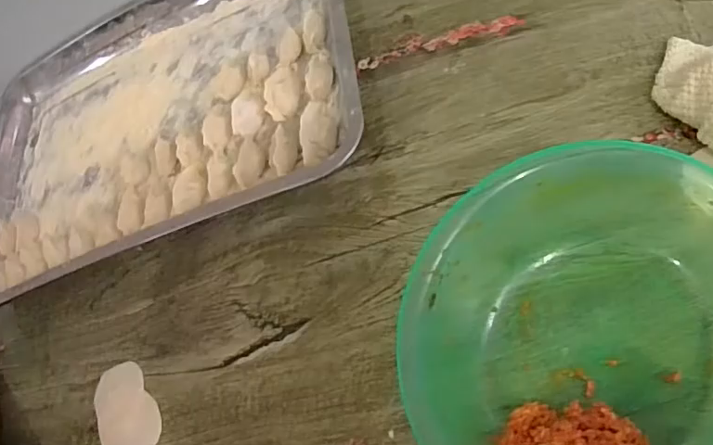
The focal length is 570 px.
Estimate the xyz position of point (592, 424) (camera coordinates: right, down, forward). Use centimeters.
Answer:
(14.1, 12.2, 30.8)

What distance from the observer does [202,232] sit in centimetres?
48.6

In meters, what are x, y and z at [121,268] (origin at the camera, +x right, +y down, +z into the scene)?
(-0.226, 0.039, 0.509)

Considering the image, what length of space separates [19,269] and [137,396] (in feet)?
0.69

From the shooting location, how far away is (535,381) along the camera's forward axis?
0.34 meters

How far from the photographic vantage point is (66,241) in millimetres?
526

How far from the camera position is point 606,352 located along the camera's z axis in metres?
0.34

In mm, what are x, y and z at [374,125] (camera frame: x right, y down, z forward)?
(13, -81, 474)

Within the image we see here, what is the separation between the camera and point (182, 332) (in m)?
0.45

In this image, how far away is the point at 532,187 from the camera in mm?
383

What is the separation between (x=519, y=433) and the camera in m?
0.32

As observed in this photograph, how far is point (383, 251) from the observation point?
0.42 metres

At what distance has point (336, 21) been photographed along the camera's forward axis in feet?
1.58
